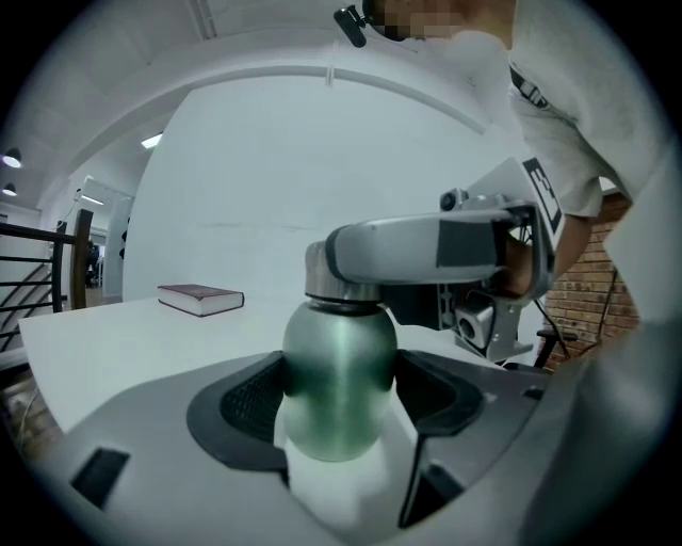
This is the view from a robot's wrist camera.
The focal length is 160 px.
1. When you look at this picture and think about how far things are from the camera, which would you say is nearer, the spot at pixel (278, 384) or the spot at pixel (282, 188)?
The spot at pixel (278, 384).
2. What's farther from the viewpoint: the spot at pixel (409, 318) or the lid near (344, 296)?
The spot at pixel (409, 318).
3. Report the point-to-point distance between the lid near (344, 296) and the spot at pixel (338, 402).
51 mm.
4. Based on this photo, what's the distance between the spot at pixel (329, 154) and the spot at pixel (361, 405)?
831 mm.
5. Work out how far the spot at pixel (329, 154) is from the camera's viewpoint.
633 mm.
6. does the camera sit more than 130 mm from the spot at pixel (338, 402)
No.
